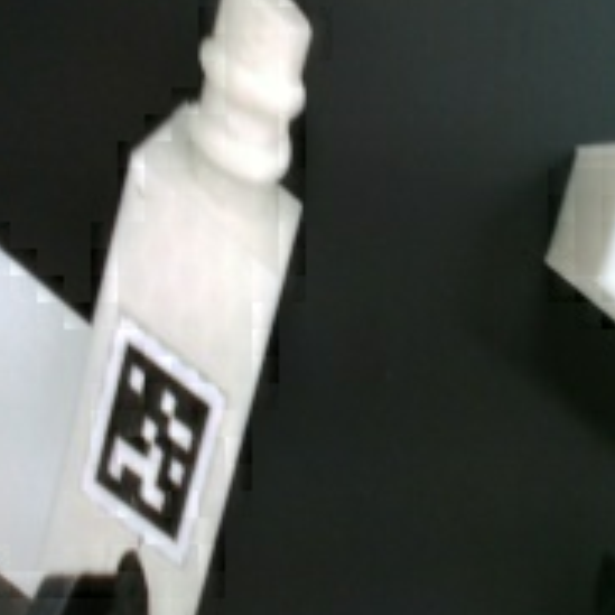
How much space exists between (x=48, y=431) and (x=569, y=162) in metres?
0.16

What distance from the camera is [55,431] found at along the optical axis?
15.9 centimetres

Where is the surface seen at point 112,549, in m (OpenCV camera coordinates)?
(-0.045, 0.032, 0.126)

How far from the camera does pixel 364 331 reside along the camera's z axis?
15.5 cm

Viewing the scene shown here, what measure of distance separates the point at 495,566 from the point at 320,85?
9.7 cm

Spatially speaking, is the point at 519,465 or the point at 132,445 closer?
the point at 132,445

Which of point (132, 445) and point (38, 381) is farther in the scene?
point (38, 381)

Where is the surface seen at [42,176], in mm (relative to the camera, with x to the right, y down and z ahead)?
(-74, -20, 153)

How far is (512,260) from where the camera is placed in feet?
0.50

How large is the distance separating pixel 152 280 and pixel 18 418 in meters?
0.07

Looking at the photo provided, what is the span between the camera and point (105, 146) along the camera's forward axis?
0.499ft

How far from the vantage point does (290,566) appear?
161 millimetres

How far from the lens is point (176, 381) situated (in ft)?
0.40

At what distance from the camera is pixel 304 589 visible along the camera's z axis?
6.36 inches

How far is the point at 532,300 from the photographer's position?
0.15 metres

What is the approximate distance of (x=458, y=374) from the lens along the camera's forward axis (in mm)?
155

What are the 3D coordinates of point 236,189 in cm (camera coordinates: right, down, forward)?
(-1.6, -1.5, 12.2)

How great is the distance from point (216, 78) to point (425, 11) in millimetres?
61

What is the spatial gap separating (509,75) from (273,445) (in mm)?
90

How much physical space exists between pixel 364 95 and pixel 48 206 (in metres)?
0.09

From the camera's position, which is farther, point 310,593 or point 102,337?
point 310,593
